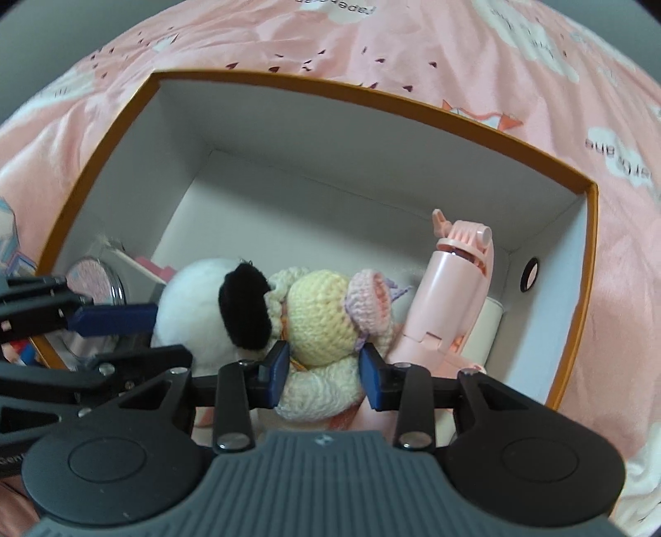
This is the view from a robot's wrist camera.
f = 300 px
> Length of the straight line joining the yellow crocheted doll @ column 318, row 318 and the pink handheld fan @ column 450, row 298?
6.3 cm
> Range to the pink handheld fan @ column 450, row 298?
13.9 cm
> From the camera, how far is the yellow crocheted doll @ column 318, row 318?
13.8 cm
> Determine whether point column 445, row 274 or point column 474, row 467 is closer to the camera.
Point column 474, row 467
> Please give distance of point column 376, row 85 from the round glittery compact @ column 95, row 279.
30.2 cm
> What is the distance between the camera and the round glittery compact @ column 95, row 279?
16.1 cm
> Give the range difference of point column 557, row 143 relative to point column 444, row 172.
8.0 cm
